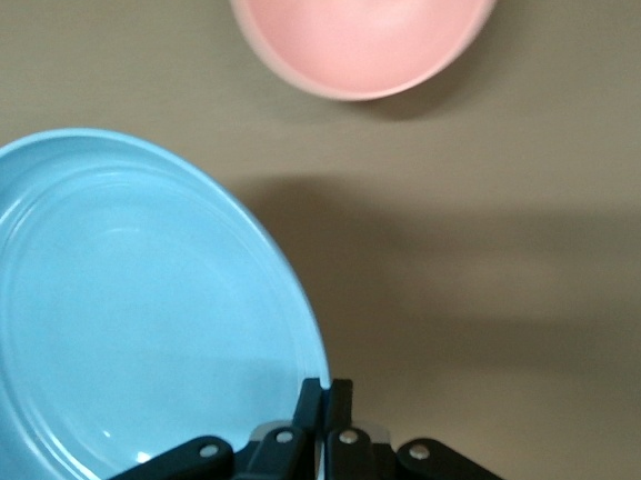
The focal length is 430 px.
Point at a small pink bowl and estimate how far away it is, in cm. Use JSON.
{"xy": [367, 38], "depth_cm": 25.7}
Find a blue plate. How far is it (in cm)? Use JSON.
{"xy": [146, 316], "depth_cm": 19.8}
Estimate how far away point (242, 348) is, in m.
0.189
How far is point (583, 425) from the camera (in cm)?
29.5
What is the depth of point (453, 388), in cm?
30.6
